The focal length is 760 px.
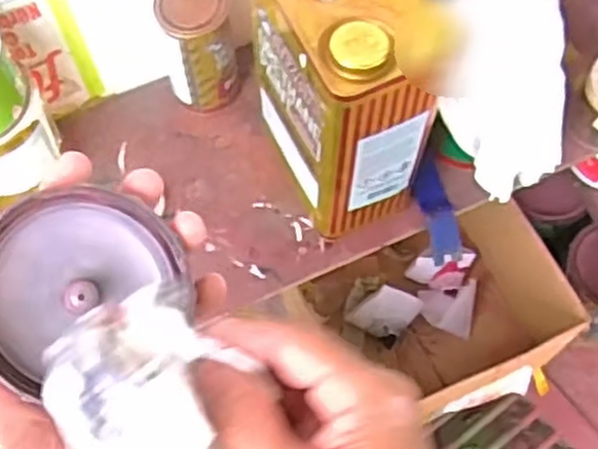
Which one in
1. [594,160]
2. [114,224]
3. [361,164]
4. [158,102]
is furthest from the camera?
[594,160]

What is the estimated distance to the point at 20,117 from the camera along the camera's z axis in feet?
2.191

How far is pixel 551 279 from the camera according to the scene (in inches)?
47.08

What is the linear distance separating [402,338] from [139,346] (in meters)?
1.129

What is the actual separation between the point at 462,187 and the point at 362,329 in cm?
60.4

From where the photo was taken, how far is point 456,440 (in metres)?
1.366

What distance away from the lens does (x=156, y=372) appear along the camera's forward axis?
0.271m

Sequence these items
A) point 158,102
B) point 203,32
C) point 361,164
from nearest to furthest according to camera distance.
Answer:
point 361,164, point 203,32, point 158,102

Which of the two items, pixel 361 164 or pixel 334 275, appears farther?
pixel 334 275

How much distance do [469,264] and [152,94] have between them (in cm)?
74.8

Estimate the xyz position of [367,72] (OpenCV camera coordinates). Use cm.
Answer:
(4.8, -10.8, 56.0)

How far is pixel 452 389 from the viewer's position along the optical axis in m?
1.154

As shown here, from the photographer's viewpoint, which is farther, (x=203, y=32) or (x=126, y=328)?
(x=203, y=32)

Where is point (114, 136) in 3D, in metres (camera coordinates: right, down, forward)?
(-0.202, -0.095, 0.827)

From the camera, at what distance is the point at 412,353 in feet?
4.466

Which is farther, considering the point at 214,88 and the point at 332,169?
the point at 214,88

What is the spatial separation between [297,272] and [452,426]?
2.582 feet

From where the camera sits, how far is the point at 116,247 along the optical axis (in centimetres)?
37.4

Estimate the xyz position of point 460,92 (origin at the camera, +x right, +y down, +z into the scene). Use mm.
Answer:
(141, -114, 688)

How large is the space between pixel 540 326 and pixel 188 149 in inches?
27.56

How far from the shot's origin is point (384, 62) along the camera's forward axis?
1.838 ft

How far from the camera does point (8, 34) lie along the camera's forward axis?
0.700 metres

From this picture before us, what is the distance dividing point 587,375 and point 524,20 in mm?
852
